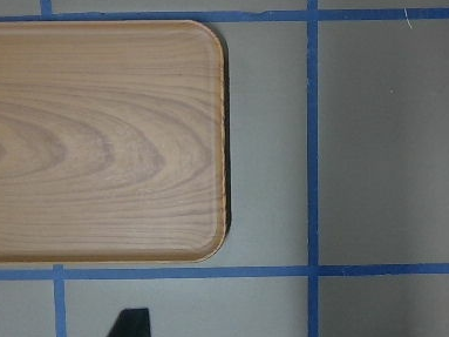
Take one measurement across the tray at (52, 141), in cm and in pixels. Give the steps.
Real size ≈ 22.4 cm
Opposite edges: (58, 22), (60, 261)
Size in pixels = √((60 − 58)² + (261 − 22)²) = 239 px
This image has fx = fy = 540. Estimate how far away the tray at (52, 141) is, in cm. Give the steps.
Distance = focal length × real size ÷ size in pixels = 540 × 22.4 ÷ 239 = 50.6 cm
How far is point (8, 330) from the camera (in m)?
0.523
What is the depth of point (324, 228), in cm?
51.7
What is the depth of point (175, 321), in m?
0.524
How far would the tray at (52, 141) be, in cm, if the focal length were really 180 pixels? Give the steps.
Distance = focal length × real size ÷ size in pixels = 180 × 22.4 ÷ 239 = 16.9 cm
